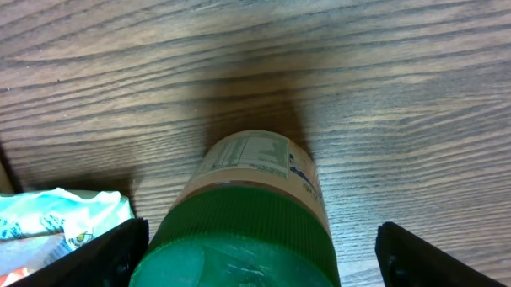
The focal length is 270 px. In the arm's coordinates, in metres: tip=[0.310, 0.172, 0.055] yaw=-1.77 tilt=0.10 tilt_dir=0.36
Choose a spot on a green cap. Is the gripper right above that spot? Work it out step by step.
Green cap: at (239, 239)
Spot straight below the gripper: (268, 159)
Gap right in the picture ~ -0.004 m
Gap up in the picture ~ 0.016 m (measured in the arm's xy plane; from this camera angle, the point appears below the landing spot)
Picture right, in the arm's axes = (cos(yaw), sin(yaw)) = (cos(-1.77), sin(-1.77)) = (-0.198, -0.980)
Picture up, in the arm's axes = (-sin(yaw), cos(yaw)) = (0.980, -0.198)
Move = gap right * picture right + gap up * picture up = -0.004 * (-0.198, -0.980) + 0.016 * (0.980, -0.198) = (0.016, 0.001) m
Target = tip + move = (0.310, 0.172) + (0.016, 0.001) = (0.326, 0.173) m
Distance to move = sqrt(0.016**2 + 0.001**2) = 0.016 m
Lined up (within 0.02 m)? 0.016 < 0.02, so yes
